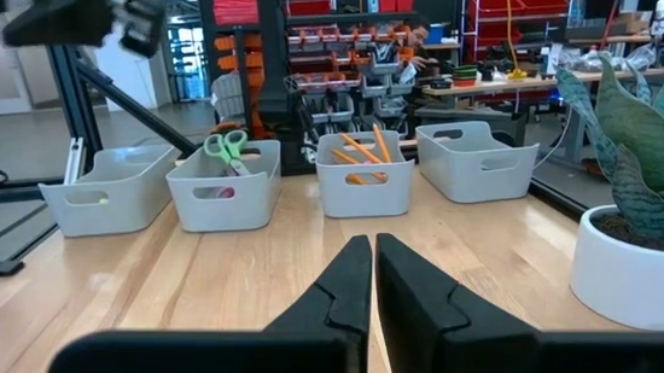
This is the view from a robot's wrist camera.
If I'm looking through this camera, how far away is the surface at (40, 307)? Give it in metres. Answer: around 0.399 metres
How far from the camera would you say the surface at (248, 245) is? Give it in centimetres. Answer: around 50.0 centimetres
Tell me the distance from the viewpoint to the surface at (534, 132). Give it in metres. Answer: around 3.568 metres
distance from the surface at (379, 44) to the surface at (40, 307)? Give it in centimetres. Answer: around 214.0 centimetres
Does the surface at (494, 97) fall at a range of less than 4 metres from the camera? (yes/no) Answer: yes
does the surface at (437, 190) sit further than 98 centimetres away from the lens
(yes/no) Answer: no
